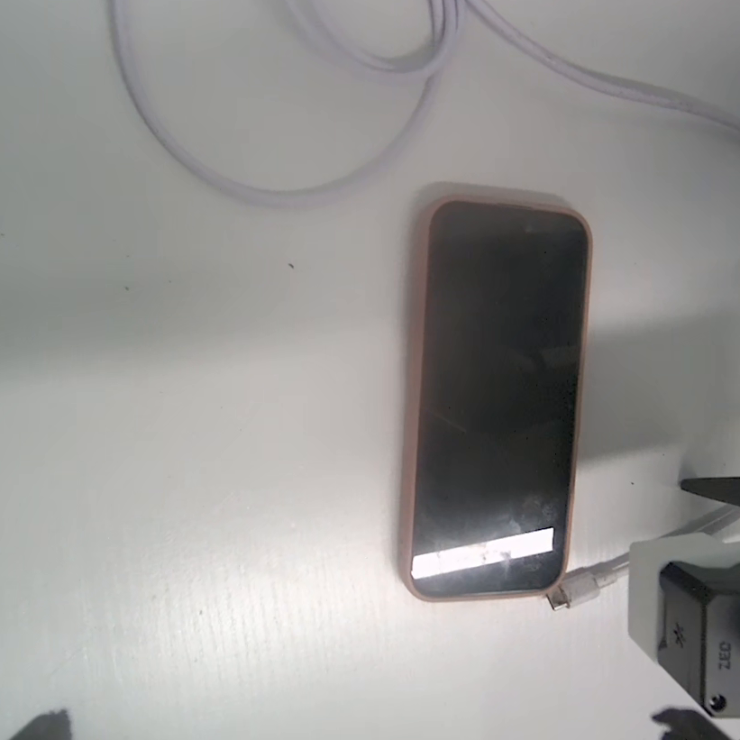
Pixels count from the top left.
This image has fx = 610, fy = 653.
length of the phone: 15.0 cm
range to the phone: 24.2 cm
